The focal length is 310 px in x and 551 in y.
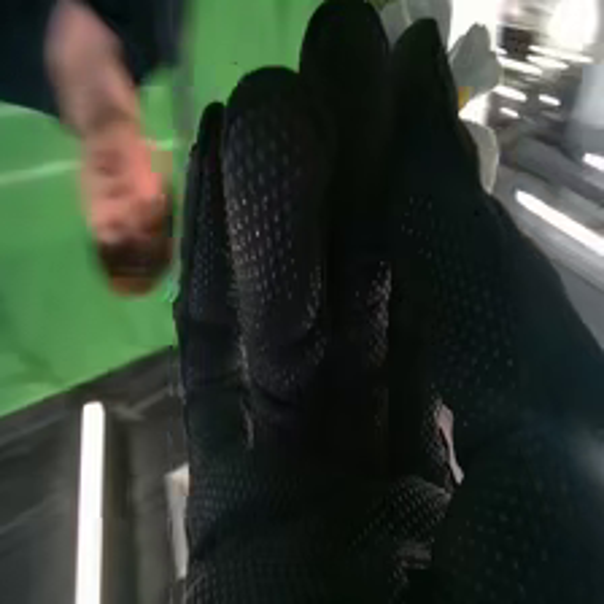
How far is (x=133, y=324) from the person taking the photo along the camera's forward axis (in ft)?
4.763

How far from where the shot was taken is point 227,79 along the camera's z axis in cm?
131.6

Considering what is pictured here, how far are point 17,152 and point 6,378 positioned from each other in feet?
1.666

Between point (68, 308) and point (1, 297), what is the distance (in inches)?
7.75

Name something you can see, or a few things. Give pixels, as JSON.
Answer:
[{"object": "white flower", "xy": [473, 60]}]

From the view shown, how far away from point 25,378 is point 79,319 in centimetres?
21.8

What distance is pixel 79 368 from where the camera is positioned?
4.401ft

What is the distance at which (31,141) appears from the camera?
40.28 inches

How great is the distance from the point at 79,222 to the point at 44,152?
17.7 centimetres

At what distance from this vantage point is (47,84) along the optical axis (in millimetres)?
545

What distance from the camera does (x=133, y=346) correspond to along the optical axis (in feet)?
4.874

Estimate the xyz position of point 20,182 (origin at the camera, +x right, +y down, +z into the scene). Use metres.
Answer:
(-0.976, -0.228, 1.036)

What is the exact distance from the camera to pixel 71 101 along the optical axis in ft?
1.810

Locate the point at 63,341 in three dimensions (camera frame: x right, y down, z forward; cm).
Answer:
(-101.3, 9.7, 126.5)

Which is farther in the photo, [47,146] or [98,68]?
[47,146]

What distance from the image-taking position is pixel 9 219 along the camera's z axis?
1.046m
